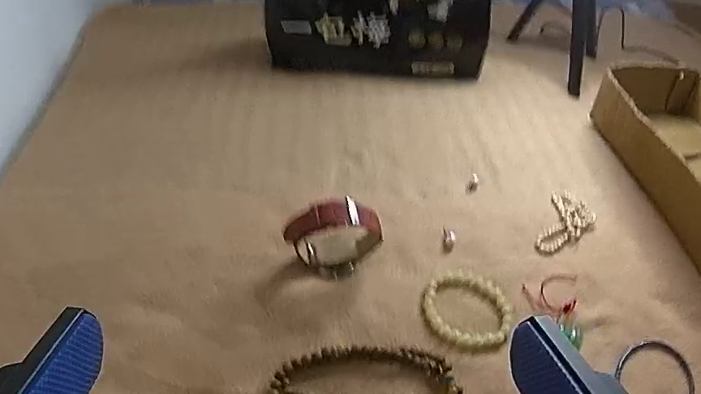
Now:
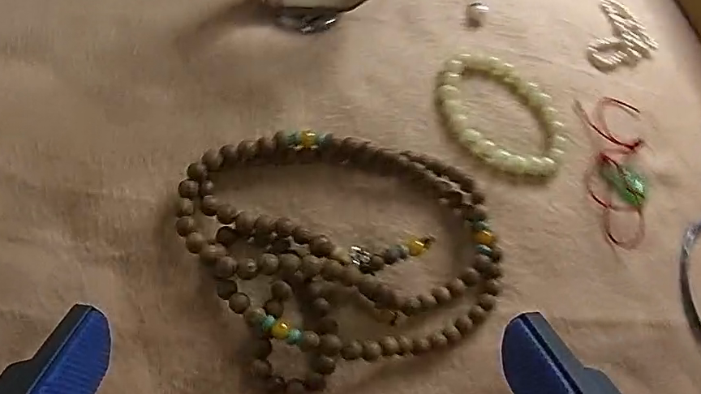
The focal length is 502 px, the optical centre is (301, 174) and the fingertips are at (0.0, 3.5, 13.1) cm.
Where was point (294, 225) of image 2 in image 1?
out of view
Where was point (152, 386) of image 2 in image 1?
out of view
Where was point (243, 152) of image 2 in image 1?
[304, 360]
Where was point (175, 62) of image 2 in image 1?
[258, 308]
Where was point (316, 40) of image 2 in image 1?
[342, 284]
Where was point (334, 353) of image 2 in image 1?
out of view
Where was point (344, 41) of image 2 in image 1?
[360, 281]
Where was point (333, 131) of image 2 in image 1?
[356, 341]
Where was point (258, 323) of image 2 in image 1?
out of view
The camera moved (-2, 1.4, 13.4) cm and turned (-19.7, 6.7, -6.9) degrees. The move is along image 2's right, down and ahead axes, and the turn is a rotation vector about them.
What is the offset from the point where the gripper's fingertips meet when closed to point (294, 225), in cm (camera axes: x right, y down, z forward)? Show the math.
Match in image 1: out of view, so can't triangulate
Estimated depth ≈ 16.5 cm
Right of the camera = (x - centre x) · depth / focal length = (294 - 301) · 16.5 / 502 = -0.2 cm
Down from the camera = (y - centre y) · depth / focal length = (225 - 174) · 16.5 / 502 = 1.7 cm
Offset = (right, down, depth) - fingertips = (-0.2, 1.7, 16.5) - (0.0, 3.5, 13.1) = (-0.2, -1.8, 3.4) cm
Between the fingers? no
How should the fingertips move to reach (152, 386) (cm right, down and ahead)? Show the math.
Match in image 1: out of view, so can't triangulate
Estimated depth ≈ 14.2 cm
Right of the camera ≈ -4.7 cm
Down from the camera ≈ 6.6 cm
Offset = (right, down, depth) - fingertips = (-4.7, 6.6, 14.2) - (0.0, 3.5, 13.1) = (-4.7, 3.1, 1.1) cm
Between the fingers? no
